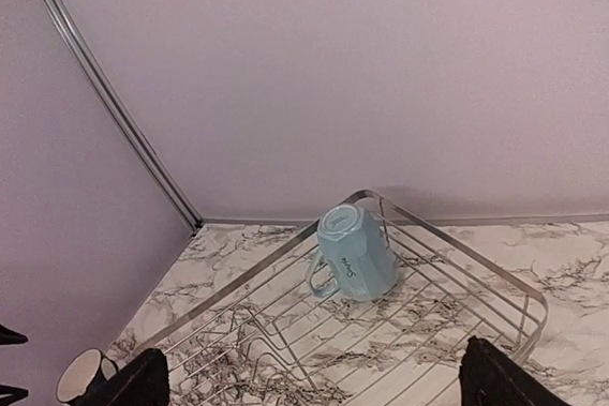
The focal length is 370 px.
Question: Looking at this wrist camera image, in which direction, left or right, would the rack seen at 276,363 have to be shifted to sit in line with the gripper?
Answer: right

Question: To line up with the mug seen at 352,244, should the gripper head left or head right?
Answer: right

Question: i'm wondering: would 11 centimetres forward take the fingertips past the rack seen at 276,363? True or false?
Answer: False.

